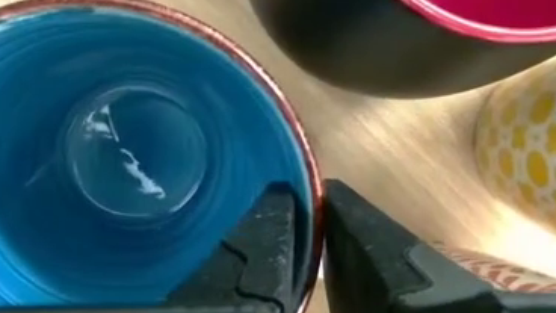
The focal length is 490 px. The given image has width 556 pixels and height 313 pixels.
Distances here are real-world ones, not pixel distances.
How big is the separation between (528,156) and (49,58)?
0.148m

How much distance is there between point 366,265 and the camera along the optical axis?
0.234 ft

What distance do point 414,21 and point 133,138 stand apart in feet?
0.306

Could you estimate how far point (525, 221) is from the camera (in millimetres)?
219

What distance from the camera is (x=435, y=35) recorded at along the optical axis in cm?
10.0

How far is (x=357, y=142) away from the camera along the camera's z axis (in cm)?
20.7

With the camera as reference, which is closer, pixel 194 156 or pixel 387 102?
pixel 194 156

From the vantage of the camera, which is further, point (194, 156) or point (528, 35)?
point (194, 156)

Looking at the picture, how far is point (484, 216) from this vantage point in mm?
217

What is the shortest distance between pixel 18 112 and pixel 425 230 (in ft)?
0.538

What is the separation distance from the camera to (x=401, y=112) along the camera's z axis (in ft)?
0.683

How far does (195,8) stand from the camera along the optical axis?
19.2cm

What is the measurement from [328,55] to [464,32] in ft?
0.149

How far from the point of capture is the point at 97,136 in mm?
149

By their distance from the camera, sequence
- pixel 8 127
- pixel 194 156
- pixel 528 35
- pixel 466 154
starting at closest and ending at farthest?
pixel 528 35, pixel 8 127, pixel 194 156, pixel 466 154

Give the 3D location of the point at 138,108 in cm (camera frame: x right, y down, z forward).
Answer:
(-4.3, -1.5, 14.9)

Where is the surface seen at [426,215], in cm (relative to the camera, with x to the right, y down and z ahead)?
(6.3, 2.5, 21.4)

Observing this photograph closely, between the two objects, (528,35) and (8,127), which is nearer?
(528,35)

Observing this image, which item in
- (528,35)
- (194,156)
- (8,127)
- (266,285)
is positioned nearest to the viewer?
(266,285)

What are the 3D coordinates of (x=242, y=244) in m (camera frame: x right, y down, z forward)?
(-0.005, 0.013, 0.075)

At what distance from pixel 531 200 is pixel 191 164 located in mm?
116

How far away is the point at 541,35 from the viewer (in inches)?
3.84
